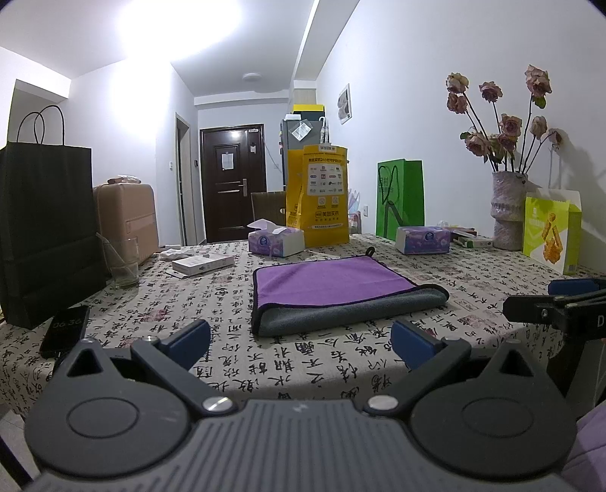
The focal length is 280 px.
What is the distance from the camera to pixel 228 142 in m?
4.805

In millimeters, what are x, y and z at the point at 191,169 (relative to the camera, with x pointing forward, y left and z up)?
(4402, 1865, 1416)

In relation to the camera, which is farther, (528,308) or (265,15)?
(265,15)

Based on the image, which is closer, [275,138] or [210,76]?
[210,76]

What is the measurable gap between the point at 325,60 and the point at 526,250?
3.434 meters

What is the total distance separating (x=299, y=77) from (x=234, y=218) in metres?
2.691

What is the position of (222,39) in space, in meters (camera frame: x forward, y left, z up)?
(2.514, 0.931, 2.485)

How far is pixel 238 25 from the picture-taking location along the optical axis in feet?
7.410

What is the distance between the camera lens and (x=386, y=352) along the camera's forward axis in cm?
29.8

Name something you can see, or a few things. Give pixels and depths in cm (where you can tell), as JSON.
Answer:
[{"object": "green bag", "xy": [399, 200], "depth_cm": 87.1}, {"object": "phone", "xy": [66, 329], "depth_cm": 31.6}, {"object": "black paper bag", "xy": [46, 227]}, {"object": "patterned tablecloth", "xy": [227, 302], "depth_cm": 46.8}, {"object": "yellow bag", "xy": [317, 196], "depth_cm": 82.1}, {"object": "towel", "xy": [341, 291], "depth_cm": 48.7}]

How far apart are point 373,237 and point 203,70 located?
12.629 feet

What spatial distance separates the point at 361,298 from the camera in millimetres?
453

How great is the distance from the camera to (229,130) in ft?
15.615

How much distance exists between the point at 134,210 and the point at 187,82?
409.5cm

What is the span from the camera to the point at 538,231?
56.0cm

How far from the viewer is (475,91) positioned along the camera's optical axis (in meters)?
0.848

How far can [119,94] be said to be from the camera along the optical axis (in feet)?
7.998

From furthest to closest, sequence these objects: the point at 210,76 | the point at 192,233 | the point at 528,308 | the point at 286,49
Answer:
the point at 192,233, the point at 210,76, the point at 286,49, the point at 528,308
